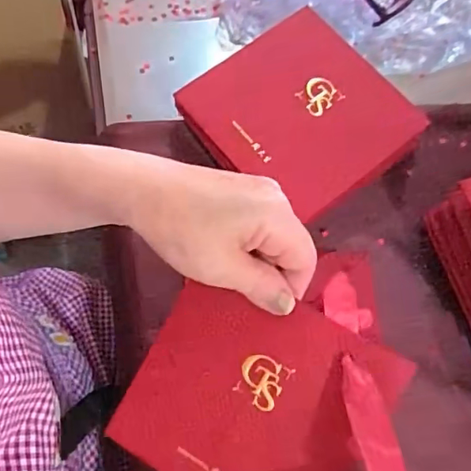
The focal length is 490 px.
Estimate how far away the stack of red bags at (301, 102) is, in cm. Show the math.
Endpoints: (236, 52), (365, 183)
Real size ≈ 14.2 cm
Size in pixels = √((365 - 236)² + (183 - 52)²) = 184 px
Depth = focal length × real size / size in pixels = 490 × 14.2 / 184 = 37.8 cm
